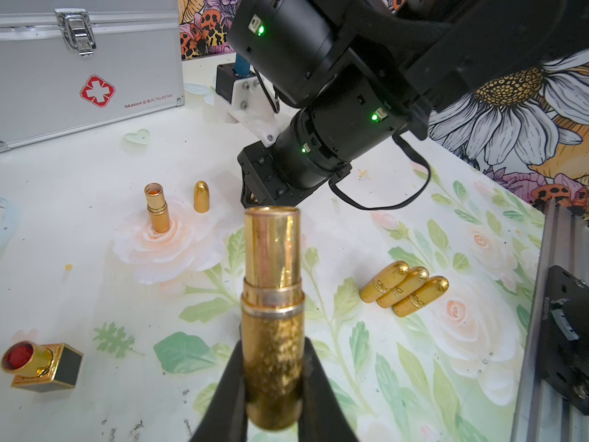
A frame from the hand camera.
The camera is separated from the spot at (x=165, y=206) by twenty-five centimetres.
The range from the camera to the spot at (x=529, y=399) is twenty-nine centimetres.
The spot at (x=315, y=105) has a depth from the camera of eighteen centimetres.
A string stretched from the spot at (x=330, y=20) to the spot at (x=335, y=253) would measure twenty-four centimetres.
